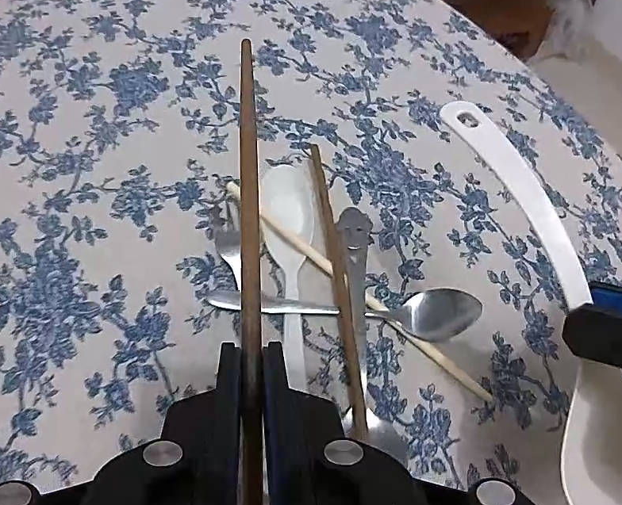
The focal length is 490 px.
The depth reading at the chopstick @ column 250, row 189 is 16 cm.
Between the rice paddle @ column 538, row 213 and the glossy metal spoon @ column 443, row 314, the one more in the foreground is the rice paddle.
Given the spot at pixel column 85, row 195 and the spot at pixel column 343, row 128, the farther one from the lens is the spot at pixel column 343, row 128.
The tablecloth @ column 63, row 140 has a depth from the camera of 31 cm.
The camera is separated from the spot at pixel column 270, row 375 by 11 cm.
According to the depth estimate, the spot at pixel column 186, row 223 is 29 cm from the camera.
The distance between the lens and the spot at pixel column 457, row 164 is 35 cm.
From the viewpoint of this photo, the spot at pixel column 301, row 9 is 45 cm away.
